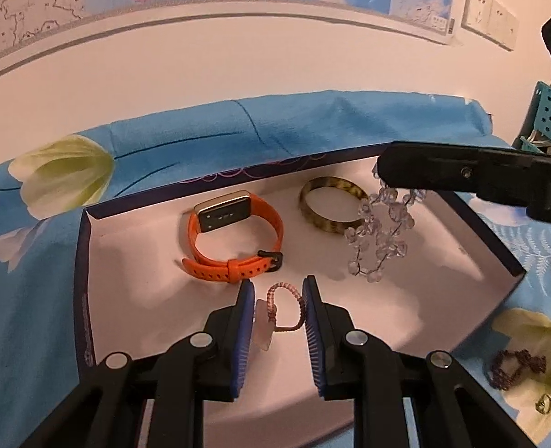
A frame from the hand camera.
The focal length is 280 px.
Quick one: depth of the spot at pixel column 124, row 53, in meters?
0.194m
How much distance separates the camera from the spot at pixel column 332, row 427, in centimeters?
11.7cm
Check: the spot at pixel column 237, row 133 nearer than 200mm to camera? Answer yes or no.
No
